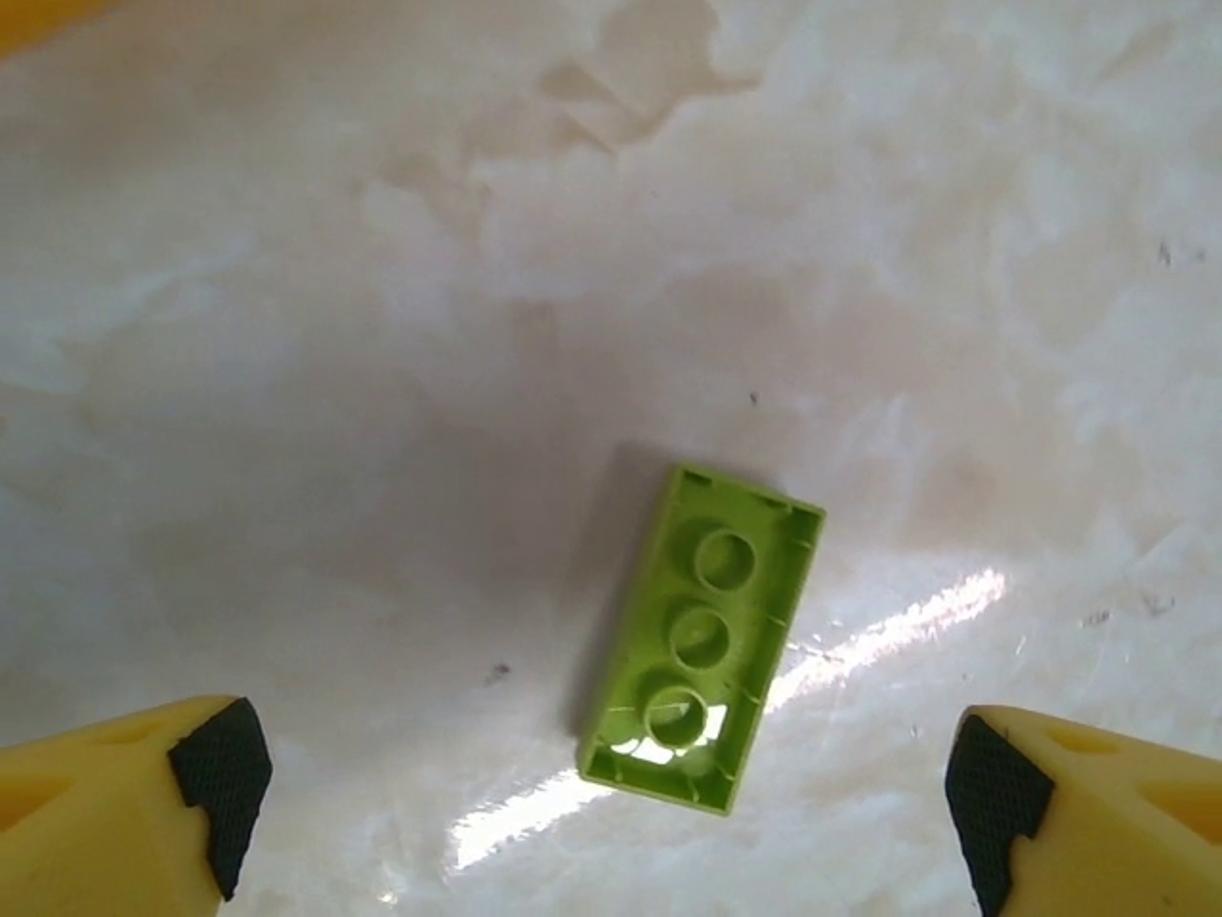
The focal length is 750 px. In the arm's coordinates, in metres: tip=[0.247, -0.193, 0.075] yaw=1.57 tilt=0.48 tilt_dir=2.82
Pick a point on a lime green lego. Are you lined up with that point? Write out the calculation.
Lime green lego: pixel (703, 637)
Spot straight below the gripper: (555, 631)
Gap right in the image ≈ 0.029 m
Gap up in the image ≈ 0.000 m
Image right, in the arm's axes = (cos(yaw), sin(yaw)) = (cos(1.57), sin(1.57)) = (0.001, 1.000)
Image up, in the arm's axes = (-sin(yaw), cos(yaw)) = (-1.000, 0.001)
Move = gap right · image right + gap up · image up = 0.029 · (0.001, 1.000) + 0.000 · (-1.000, 0.001) = (0.000, 0.029) m
New position = tip + move = (0.247, -0.193) + (0.000, 0.029) = (0.247, -0.164) m
Distance to move = √(0.000² + 0.029²) = 0.029 m
Lined up (within 0.02 m)? 0.029 ≥ 0.02, so no
